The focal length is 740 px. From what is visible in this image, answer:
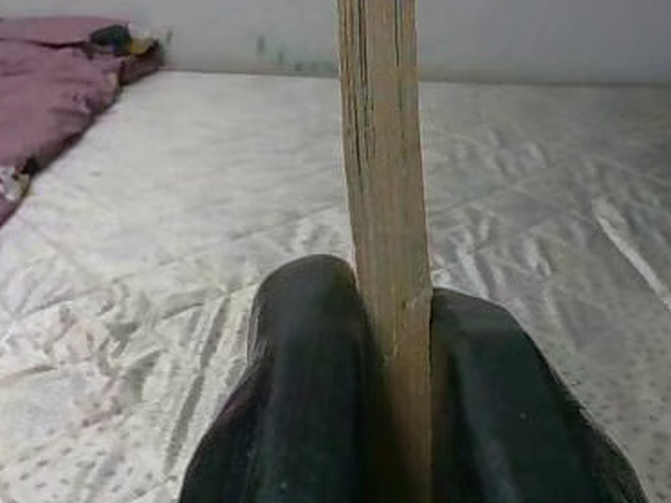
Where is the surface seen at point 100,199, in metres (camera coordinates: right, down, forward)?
(-0.316, -0.070, 0.986)

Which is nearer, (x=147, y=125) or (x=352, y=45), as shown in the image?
(x=352, y=45)

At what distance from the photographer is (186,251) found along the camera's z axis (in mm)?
872

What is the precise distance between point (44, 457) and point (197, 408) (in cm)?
12.7

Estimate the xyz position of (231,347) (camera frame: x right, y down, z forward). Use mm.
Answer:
(-102, 93, 717)

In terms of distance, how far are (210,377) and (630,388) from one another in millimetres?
387

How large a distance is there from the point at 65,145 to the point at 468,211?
62.2 centimetres

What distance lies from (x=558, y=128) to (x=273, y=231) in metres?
0.584

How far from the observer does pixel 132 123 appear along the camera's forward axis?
1230 mm

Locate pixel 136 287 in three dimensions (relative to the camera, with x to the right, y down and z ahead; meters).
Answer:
(-0.218, 0.039, 0.804)

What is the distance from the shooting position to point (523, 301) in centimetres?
80.1

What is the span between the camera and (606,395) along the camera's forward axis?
2.203 ft

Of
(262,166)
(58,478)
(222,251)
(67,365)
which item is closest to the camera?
(58,478)

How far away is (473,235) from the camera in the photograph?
925 mm

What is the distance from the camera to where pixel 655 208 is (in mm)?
1000

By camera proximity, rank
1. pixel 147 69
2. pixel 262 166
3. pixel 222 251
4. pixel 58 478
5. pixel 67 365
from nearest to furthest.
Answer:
pixel 58 478 → pixel 67 365 → pixel 222 251 → pixel 262 166 → pixel 147 69

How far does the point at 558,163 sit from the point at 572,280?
1.095ft

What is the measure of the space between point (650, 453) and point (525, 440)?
0.617 meters

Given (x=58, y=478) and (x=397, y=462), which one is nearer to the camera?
(x=397, y=462)

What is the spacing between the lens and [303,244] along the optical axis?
889mm

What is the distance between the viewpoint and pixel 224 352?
70.9 centimetres

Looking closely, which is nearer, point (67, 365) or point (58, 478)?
point (58, 478)

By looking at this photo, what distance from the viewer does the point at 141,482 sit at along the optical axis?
1.869ft
